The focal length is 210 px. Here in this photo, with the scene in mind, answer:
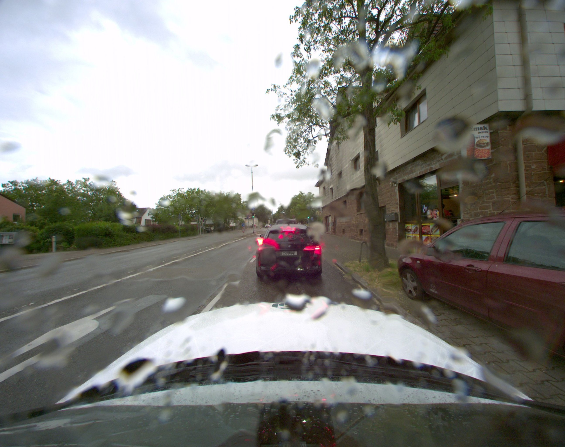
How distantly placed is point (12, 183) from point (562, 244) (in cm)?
8137

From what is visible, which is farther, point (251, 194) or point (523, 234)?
point (251, 194)

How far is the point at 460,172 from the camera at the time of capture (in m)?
6.39

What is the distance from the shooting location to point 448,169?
23.4ft

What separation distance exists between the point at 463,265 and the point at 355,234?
42.4 feet

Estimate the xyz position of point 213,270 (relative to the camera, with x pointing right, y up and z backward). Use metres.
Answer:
(-2.44, -1.59, -7.06)

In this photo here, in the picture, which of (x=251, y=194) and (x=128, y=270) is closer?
(x=128, y=270)

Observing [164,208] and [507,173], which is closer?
[507,173]

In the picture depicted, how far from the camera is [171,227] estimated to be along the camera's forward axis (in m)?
27.1

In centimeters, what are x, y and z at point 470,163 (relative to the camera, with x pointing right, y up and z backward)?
(527, 165, -604)

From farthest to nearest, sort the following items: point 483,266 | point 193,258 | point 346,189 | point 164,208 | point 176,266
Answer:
point 164,208, point 346,189, point 193,258, point 176,266, point 483,266

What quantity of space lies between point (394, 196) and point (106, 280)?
37.4 ft

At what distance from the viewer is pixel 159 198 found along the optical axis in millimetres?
53077

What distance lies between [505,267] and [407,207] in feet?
26.5

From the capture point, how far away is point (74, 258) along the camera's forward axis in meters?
11.8

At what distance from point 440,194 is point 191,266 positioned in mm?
10673

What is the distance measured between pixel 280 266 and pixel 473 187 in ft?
19.3

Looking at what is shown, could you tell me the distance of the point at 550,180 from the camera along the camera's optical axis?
5.50 metres

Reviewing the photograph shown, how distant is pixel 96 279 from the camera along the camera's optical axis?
20.1ft

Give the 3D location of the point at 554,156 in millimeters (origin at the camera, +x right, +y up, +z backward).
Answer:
(6481, 1560, -5109)

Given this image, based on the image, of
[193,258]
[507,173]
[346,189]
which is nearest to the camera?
[507,173]

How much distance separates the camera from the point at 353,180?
14762 mm

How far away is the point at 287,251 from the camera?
542cm
